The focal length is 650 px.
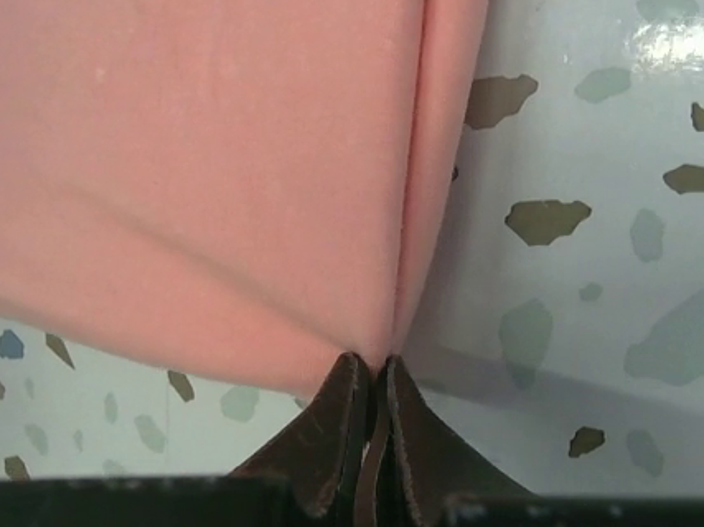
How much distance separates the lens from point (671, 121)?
132 mm

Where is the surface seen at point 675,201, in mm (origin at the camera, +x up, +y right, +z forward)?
(13, 68, 134)

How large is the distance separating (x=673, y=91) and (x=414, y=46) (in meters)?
0.054

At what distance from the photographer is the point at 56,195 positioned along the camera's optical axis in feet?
0.680

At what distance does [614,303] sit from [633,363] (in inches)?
0.56

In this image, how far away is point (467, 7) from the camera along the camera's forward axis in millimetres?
136

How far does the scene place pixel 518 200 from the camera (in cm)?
15.1

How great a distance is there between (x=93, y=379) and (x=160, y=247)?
0.082 metres

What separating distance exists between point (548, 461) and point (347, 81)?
0.103 m

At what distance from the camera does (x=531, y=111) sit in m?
0.147

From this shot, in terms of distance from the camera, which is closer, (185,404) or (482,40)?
(482,40)

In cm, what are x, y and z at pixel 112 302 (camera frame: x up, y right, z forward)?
(-1.2, -7.2, 19.8)

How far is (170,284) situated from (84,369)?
0.262 feet

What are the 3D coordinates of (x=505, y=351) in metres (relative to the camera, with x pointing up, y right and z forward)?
(-0.022, 0.038, 0.157)

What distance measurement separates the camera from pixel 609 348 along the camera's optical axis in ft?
0.475

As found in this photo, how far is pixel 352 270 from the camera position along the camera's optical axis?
14.9cm

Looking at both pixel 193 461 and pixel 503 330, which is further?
pixel 193 461

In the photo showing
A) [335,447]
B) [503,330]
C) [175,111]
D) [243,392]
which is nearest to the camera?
[335,447]

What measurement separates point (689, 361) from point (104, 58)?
0.175 meters

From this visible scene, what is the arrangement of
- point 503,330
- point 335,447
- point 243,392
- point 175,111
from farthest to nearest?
1. point 243,392
2. point 175,111
3. point 503,330
4. point 335,447

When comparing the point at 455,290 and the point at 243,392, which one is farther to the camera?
the point at 243,392

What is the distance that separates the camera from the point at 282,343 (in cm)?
16.6

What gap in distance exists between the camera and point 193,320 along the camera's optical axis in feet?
0.594
